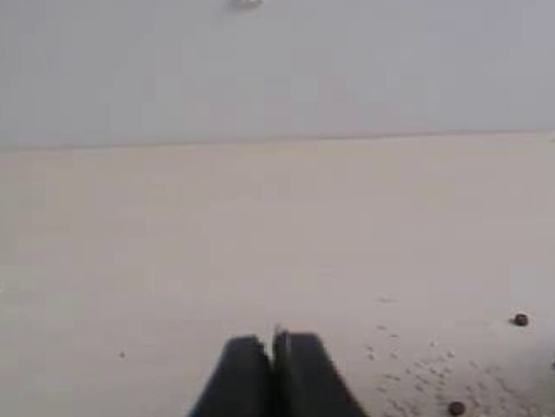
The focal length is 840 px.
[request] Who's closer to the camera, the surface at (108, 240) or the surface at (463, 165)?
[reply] The surface at (108, 240).
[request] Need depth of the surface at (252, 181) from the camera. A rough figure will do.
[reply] 667 mm.
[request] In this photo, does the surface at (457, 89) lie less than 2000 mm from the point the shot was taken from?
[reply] Yes.
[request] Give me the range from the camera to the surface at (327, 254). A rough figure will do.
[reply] 573 mm.
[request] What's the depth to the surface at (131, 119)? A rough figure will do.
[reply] 707 mm.
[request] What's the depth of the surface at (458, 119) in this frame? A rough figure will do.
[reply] 773 mm.
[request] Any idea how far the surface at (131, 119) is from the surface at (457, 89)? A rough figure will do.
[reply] 292 mm.
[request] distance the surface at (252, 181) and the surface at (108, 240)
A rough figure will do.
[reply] 142 mm.
